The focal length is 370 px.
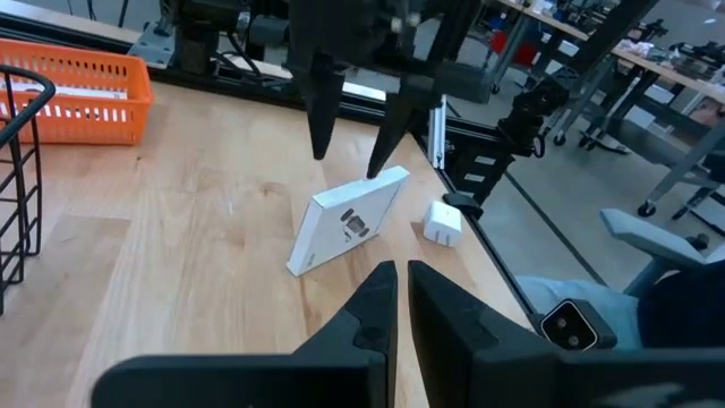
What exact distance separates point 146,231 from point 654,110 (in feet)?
14.405

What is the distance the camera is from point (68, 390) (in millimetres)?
205

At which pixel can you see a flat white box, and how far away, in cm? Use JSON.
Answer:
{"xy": [344, 221], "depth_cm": 31.7}

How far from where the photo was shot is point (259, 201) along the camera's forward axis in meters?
0.383

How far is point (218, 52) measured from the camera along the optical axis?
53.0 centimetres

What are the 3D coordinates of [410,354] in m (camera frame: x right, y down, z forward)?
(0.036, 0.118, 0.295)

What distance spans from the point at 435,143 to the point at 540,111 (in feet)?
0.790

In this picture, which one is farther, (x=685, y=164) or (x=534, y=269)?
(x=685, y=164)

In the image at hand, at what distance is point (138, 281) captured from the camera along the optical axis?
0.269 metres

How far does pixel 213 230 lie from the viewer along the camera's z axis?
13.02 inches

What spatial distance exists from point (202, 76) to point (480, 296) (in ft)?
1.550

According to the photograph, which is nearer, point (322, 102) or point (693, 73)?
point (322, 102)

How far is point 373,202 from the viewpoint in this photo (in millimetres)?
331

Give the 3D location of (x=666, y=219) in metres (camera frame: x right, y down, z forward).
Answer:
(2.603, 0.098, 3.139)

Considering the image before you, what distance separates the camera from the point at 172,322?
0.254m

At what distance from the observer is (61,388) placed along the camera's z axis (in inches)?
8.05

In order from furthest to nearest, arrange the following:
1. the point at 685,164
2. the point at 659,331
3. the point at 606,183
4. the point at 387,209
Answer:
the point at 606,183 → the point at 685,164 → the point at 659,331 → the point at 387,209

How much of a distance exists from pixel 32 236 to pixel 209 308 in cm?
14.2
